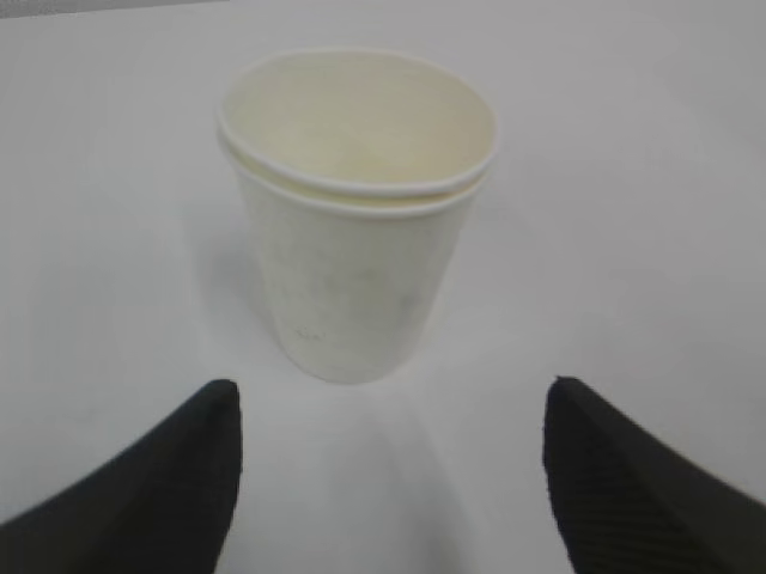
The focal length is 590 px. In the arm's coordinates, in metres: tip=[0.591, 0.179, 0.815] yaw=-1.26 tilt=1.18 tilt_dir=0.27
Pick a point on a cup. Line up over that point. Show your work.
Cup: at (360, 150)
Where the gripper would land: (371, 545)
Offset right in the image ~ -0.010 m
Offset up in the image ~ 0.103 m
Image right, in the arm's axes = (cos(yaw), sin(yaw)) = (cos(-1.26), sin(-1.26)) = (0.306, -0.952)
Image up, in the arm's axes = (-sin(yaw), cos(yaw)) = (0.952, 0.306)
Move = offset right * image right + offset up * image up = -0.010 * (0.306, -0.952) + 0.103 * (0.952, 0.306) = (0.095, 0.041) m
New position = tip + move = (0.591, 0.179) + (0.095, 0.041) = (0.686, 0.220) m
Length of the move = sqrt(0.095**2 + 0.041**2) = 0.103 m
Already lined up (within 0.02 m)? 0.103 >= 0.02, so no
